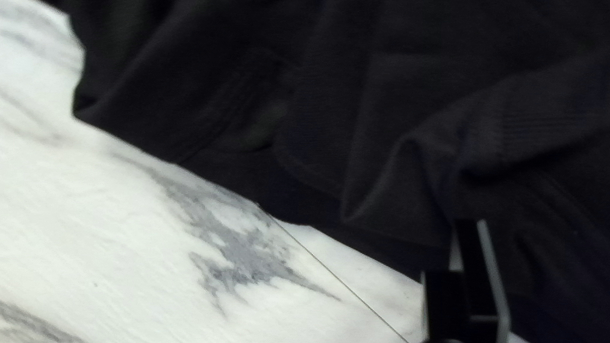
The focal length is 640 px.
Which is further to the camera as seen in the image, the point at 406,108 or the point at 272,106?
the point at 272,106

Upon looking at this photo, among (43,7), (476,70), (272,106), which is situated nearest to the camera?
(476,70)

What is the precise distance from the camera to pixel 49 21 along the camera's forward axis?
23.9cm

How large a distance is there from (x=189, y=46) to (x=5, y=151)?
4.75 inches

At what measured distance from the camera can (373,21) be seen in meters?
0.17

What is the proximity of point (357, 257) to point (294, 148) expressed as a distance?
0.07 m

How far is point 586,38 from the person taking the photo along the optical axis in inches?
6.65

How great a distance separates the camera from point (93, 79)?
0.20 metres

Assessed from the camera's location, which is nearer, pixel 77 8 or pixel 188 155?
pixel 77 8

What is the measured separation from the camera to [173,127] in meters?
0.20

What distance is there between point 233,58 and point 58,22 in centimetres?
8.2

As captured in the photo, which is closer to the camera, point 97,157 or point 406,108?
point 406,108

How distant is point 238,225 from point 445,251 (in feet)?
0.28

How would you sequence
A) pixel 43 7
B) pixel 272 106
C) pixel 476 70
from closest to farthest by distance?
pixel 476 70
pixel 272 106
pixel 43 7

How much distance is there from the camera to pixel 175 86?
193 millimetres

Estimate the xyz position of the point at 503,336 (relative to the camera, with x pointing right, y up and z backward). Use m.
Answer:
(0.036, -0.030, -0.110)

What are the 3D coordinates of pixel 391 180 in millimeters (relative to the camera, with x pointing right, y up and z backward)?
(25, -3, -181)

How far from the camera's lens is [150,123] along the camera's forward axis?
0.665 ft

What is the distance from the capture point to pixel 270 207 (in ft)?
0.73

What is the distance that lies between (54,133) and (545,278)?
0.19m

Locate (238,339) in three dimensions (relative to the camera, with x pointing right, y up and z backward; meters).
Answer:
(-0.029, -0.075, -0.283)

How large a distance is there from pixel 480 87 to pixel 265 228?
0.11m

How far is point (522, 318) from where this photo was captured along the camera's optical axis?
219mm
